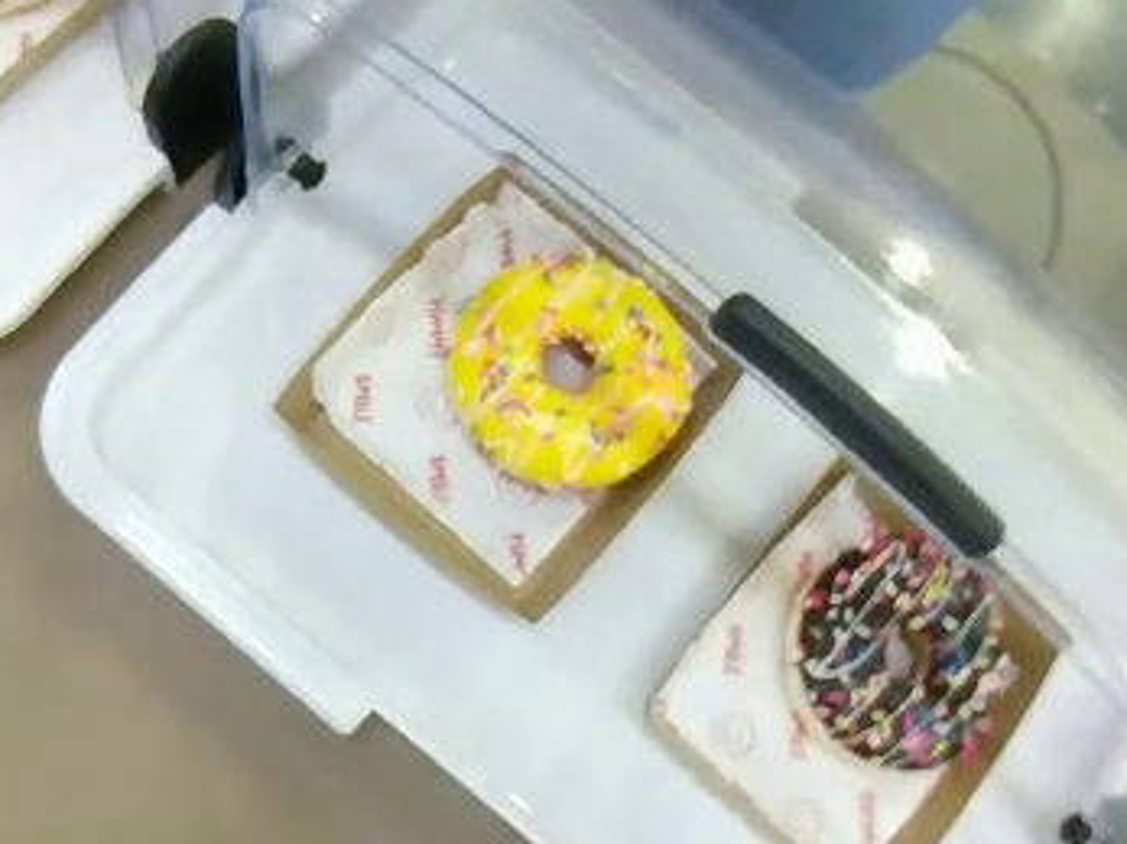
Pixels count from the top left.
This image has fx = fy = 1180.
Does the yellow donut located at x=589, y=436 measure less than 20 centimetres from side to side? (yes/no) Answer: yes
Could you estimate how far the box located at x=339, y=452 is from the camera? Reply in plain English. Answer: Around 45.5 centimetres.
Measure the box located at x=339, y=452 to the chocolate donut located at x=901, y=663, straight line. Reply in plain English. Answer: My estimate is 23.6 centimetres.
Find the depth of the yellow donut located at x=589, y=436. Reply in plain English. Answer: That's 43.4 centimetres.
